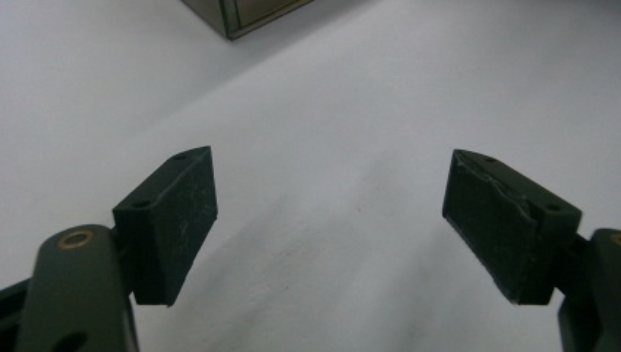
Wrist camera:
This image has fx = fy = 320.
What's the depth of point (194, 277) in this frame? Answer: 11.8 centimeters
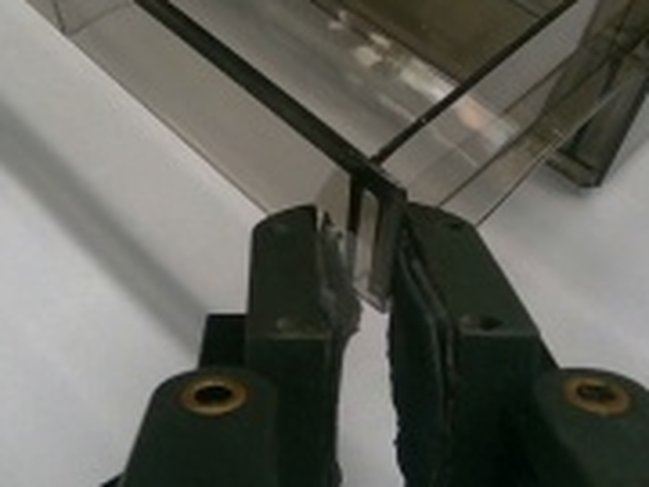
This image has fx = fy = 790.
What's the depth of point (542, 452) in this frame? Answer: 6.7 centimeters
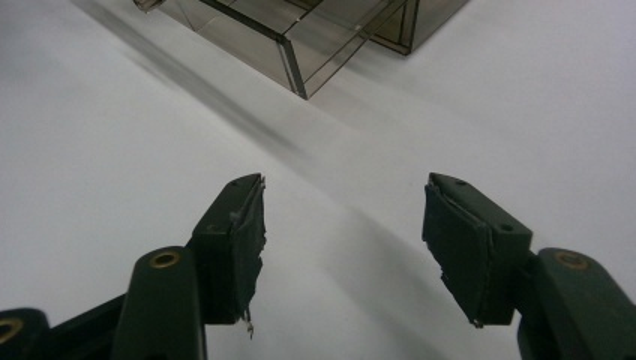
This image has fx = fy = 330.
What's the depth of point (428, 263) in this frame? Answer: 12.7 centimeters
